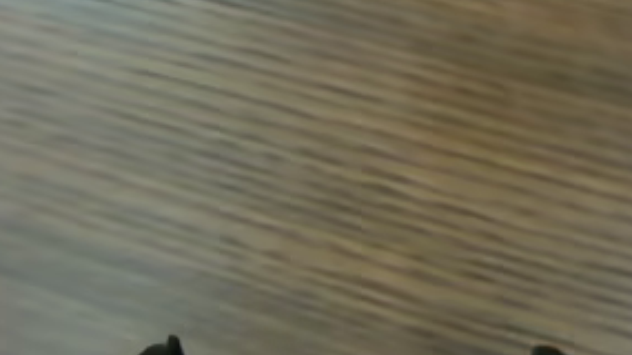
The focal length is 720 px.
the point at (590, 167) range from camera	12.4 centimeters.
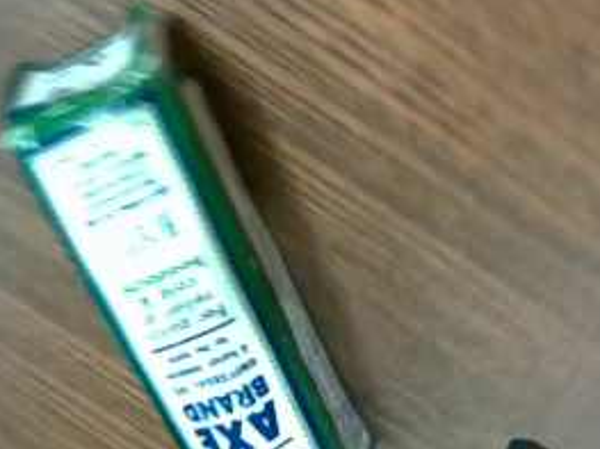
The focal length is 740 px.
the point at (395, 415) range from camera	16.1 centimeters.
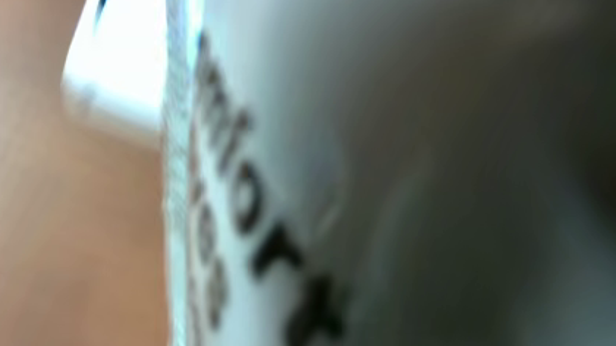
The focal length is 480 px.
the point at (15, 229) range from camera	31.7 centimeters.
